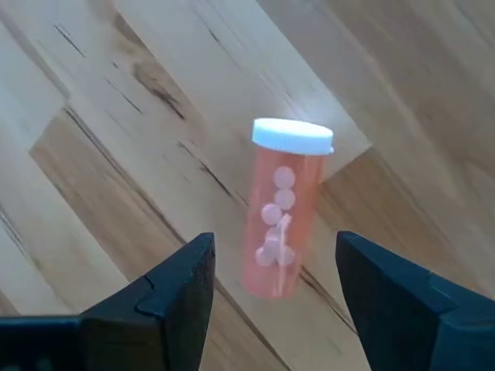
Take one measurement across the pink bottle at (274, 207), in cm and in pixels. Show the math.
Actual size ≈ 2.5 cm
Edge pixels: (250, 206), (314, 211)
Size in pixels = √((314 − 250)² + (211 − 206)²) = 64 px
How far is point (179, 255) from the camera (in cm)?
8.6
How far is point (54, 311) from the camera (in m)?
0.193
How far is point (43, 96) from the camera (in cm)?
15.8
